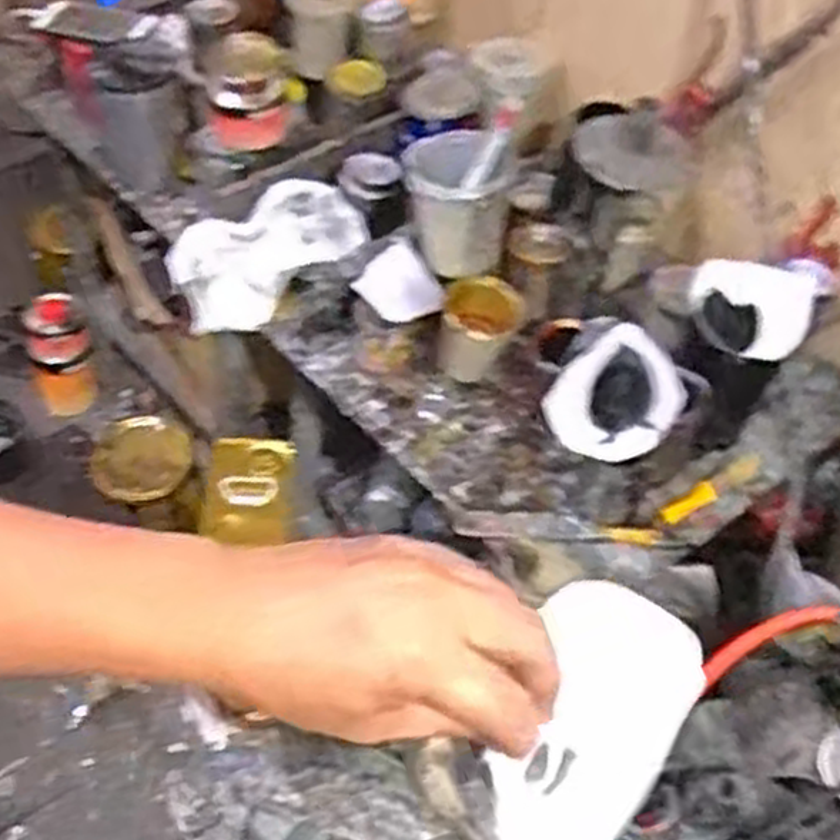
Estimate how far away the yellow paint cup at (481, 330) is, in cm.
120.0
